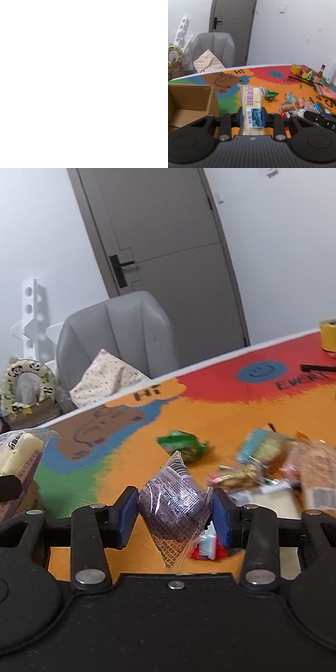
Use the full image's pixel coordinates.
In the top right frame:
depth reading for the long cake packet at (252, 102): 145 mm.
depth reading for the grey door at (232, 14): 1465 mm.
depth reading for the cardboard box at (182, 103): 236 mm.
